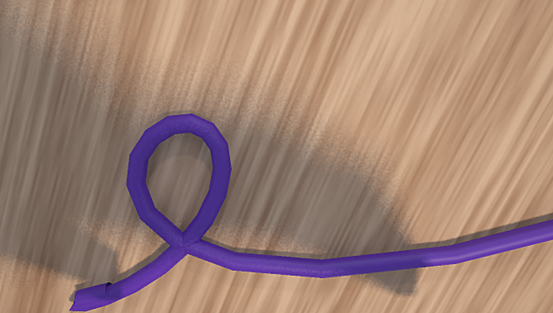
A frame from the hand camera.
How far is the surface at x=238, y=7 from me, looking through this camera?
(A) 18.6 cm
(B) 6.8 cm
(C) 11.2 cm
C
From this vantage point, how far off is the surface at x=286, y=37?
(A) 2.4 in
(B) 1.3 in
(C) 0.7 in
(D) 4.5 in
D
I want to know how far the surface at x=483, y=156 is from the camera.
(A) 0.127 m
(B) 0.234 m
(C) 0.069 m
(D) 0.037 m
A
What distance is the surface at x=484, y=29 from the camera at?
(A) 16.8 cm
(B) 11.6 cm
B
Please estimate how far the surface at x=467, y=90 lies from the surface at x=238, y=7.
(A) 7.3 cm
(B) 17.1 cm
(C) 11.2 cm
A
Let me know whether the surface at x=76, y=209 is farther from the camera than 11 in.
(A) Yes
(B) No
B
